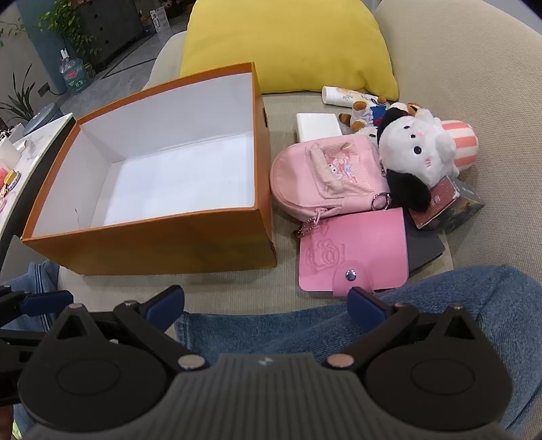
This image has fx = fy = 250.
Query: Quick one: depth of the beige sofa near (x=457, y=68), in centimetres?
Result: I'd estimate 21.6 centimetres.
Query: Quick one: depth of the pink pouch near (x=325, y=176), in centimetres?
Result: I'd estimate 23.3 centimetres.
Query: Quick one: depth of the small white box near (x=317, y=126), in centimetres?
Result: I'd estimate 31.1 centimetres.
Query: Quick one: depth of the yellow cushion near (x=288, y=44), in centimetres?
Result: I'd estimate 34.5 centimetres.
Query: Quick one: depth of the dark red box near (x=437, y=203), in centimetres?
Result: I'd estimate 19.3 centimetres.
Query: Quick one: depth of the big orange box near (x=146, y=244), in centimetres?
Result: I'd estimate 18.7 centimetres.
